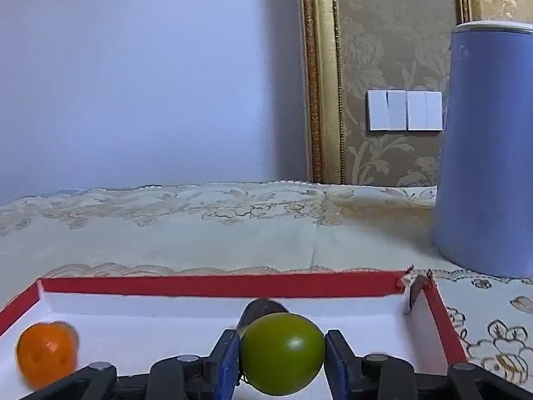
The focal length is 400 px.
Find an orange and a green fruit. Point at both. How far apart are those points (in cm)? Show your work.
Orange: at (46, 349), depth ≈ 21.5 cm
Green fruit: at (281, 346), depth ≈ 13.1 cm
Gap across the image ≈ 15.1 cm
Depth gap = 21.5 - 13.1 = 8.4 cm
Straight-line distance = sqrt(gap across the image^2 + depth gap^2) = sqrt(15.1^2 + 8.4^2) = 17.3 cm
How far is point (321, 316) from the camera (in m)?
0.29
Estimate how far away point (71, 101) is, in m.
0.89
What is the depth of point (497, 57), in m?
0.28
